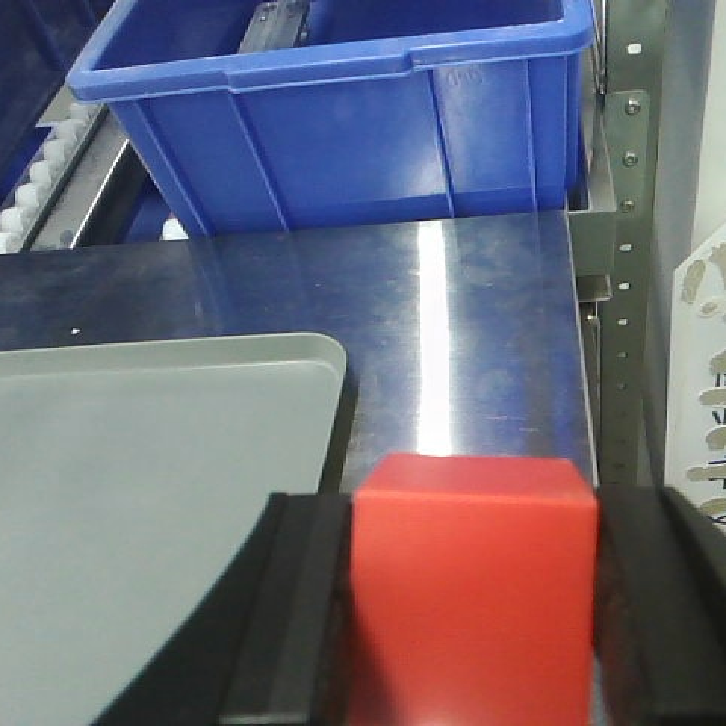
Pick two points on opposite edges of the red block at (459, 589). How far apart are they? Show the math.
True size ≈ 3.2 cm
Opposite edges: (352, 589), (591, 591)
Apparent size = √((591 − 352)² + (591 − 589)²) = 239 px
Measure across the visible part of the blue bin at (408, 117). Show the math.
True size ≈ 31.4 cm
Opposite edges: (118, 117), (578, 117)
Apparent size = 578 − 118 = 460 px
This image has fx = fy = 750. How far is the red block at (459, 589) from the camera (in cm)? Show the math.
Depth = focal length × true size / apparent size = 750 × 3.2 / 239 = 10.0 cm
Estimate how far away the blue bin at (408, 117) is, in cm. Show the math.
Depth = focal length × true size / apparent size = 750 × 31.4 / 460 = 51.2 cm
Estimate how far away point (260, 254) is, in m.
0.57
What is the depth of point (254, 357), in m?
0.47
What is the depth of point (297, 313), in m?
0.51
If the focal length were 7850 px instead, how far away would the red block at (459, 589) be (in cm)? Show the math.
Depth = focal length × true size / apparent size = 7850 × 3.2 / 239 = 105.1 cm
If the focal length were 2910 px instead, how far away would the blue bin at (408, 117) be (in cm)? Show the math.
Depth = focal length × true size / apparent size = 2910 × 31.4 / 460 = 198.6 cm
